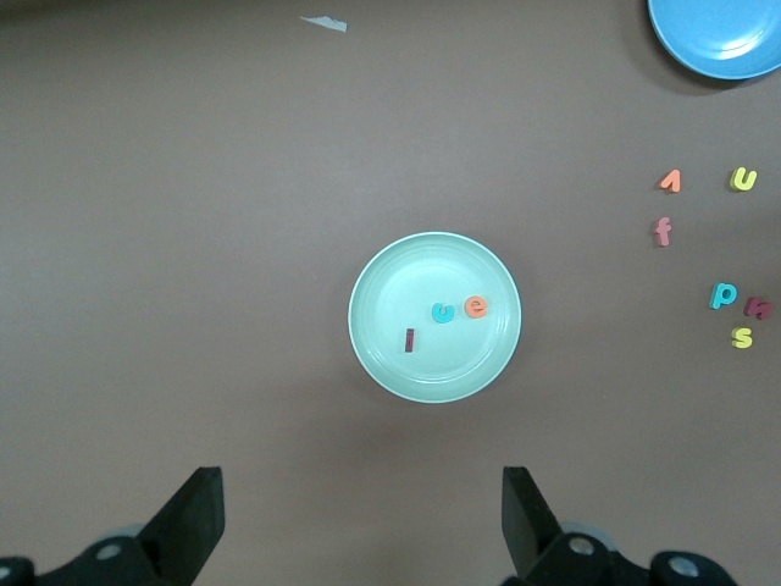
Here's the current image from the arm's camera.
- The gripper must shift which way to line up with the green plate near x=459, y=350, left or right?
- right
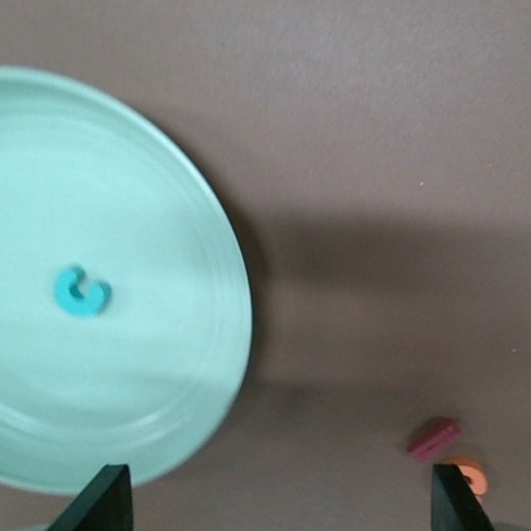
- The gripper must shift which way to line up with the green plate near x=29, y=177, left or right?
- left
